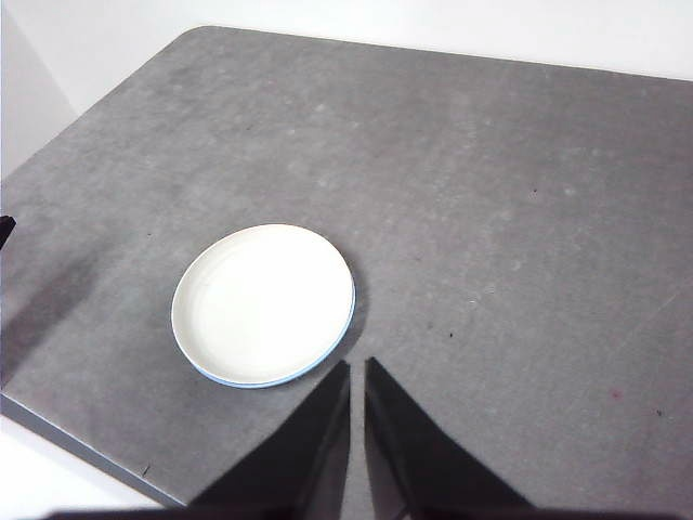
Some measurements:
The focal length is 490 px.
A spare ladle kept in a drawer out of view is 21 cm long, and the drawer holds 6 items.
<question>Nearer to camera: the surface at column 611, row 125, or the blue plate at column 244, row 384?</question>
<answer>blue plate at column 244, row 384</answer>
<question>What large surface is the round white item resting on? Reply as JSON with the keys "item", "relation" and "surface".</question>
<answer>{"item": "round white item", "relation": "on", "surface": "dark grey tabletop"}</answer>
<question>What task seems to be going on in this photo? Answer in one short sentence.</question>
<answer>A robot or hand-held gripper seems to be approaching a dish, perhaps to pick it up or place something on it.</answer>
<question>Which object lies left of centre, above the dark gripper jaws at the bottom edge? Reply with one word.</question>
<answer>Plate</answer>
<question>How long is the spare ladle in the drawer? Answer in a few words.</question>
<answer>21 cm</answer>
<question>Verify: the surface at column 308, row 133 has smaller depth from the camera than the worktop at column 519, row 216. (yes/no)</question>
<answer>no</answer>
